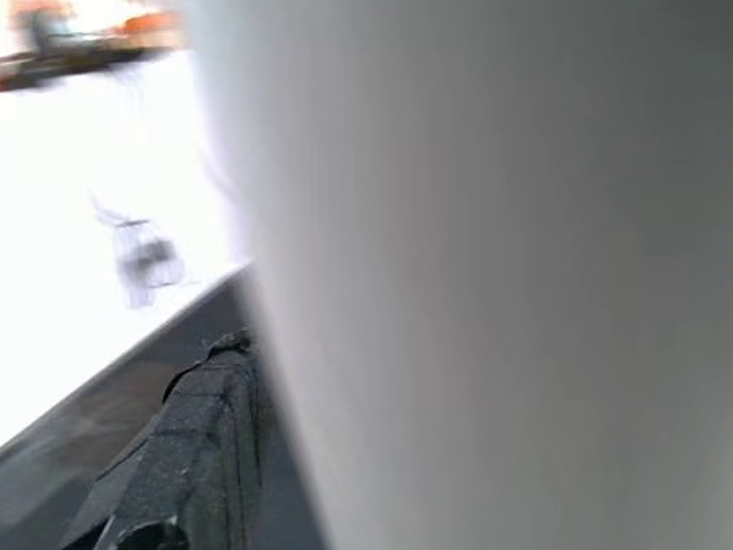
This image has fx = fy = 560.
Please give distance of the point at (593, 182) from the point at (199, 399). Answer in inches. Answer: Around 2.2 inches
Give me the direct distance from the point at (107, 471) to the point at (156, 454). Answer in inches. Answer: Around 0.3 inches
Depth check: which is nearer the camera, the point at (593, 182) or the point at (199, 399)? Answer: The point at (593, 182)
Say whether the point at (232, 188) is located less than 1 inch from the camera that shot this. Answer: No
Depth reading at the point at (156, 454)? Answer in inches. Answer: Around 2.6 inches
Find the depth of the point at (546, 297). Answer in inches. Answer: Around 2.2 inches
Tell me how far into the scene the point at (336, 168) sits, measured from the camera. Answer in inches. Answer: Around 2.1 inches
